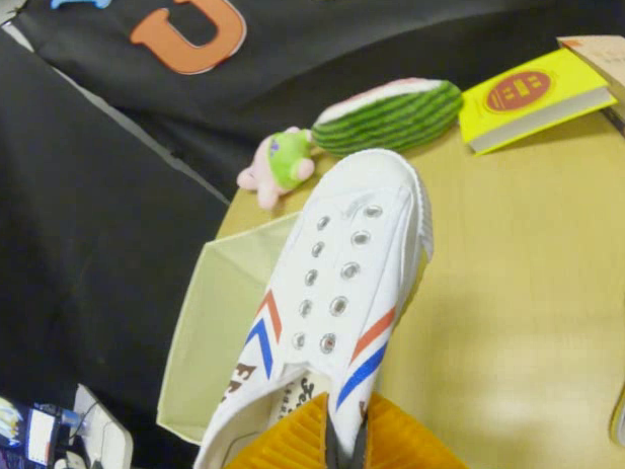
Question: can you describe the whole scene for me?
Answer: an orange gripper is holding a white canvas shoe with red and blue stripes over a light wooden table, partly above a pale open box. behind it on the table are a pink and green plush toy, a watermelon-looking item and a yellow box or book with a red oval on it. black fabric covers the background, with an orange letter-like shape near the top.

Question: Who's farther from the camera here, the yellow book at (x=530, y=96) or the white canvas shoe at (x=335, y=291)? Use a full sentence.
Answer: Given the yellow book at (x=530, y=96) and the white canvas shoe at (x=335, y=291), the farther one from the lens is the yellow book.

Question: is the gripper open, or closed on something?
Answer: closed on a shoe

